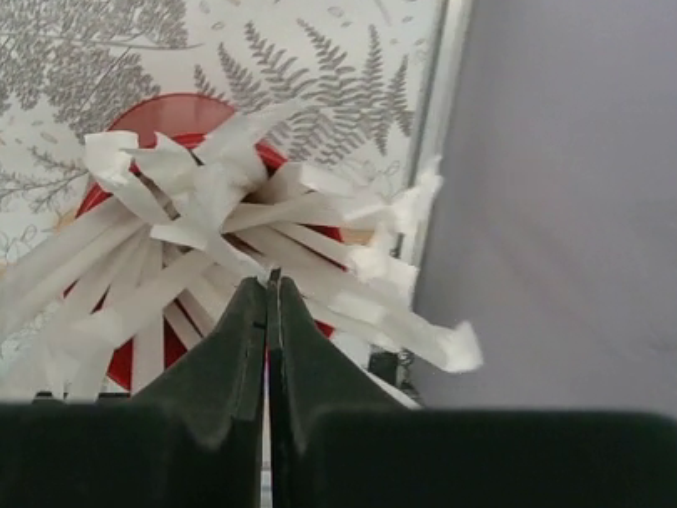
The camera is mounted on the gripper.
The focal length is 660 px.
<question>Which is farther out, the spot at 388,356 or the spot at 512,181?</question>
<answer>the spot at 388,356</answer>
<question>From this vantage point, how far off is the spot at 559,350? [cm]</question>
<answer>approximately 33.5 cm</answer>
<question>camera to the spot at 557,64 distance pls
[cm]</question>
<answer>approximately 33.6 cm</answer>
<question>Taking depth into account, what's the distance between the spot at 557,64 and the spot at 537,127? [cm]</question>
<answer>approximately 3.4 cm</answer>
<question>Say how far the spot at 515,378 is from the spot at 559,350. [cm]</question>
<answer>approximately 4.0 cm</answer>
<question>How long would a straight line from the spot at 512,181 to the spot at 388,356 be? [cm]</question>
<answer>approximately 17.1 cm</answer>
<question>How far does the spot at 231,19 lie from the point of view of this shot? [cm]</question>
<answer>approximately 35.0 cm</answer>
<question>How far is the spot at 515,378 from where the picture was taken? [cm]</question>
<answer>approximately 36.8 cm</answer>
